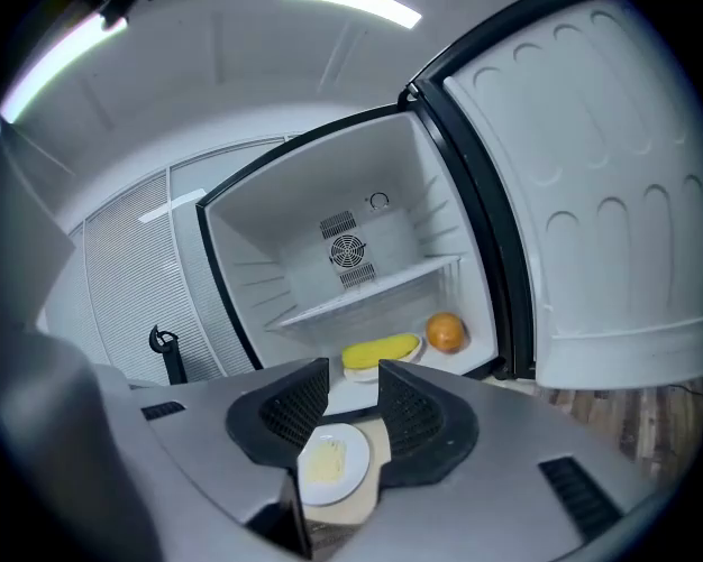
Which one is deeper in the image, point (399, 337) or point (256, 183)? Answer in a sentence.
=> Between point (256, 183) and point (399, 337), the more distant from the lens is point (399, 337).
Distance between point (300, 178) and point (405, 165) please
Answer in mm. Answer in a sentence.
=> From point (300, 178) to point (405, 165) it is 196 mm.
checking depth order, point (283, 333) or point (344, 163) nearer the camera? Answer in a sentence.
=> Of point (283, 333) and point (344, 163), the lower depth value goes to point (344, 163).
